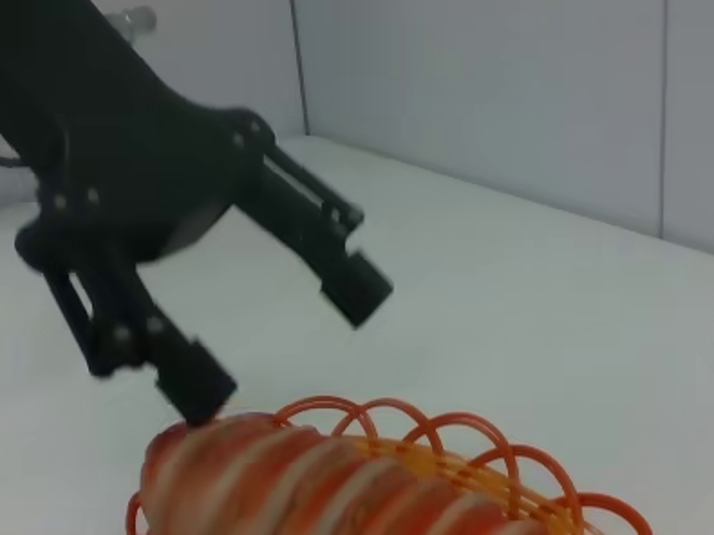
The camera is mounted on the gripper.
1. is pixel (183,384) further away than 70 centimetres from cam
No
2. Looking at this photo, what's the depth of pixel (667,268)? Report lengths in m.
Pixel (667,268) sits about 0.606 metres away.
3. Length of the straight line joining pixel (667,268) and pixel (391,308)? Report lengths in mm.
I get 151 millimetres.
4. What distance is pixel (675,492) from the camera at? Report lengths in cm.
That's 40.4 centimetres.
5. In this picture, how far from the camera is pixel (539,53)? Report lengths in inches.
Pixel (539,53) sits about 27.6 inches away.
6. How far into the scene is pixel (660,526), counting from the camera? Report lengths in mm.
386 millimetres, roughly.
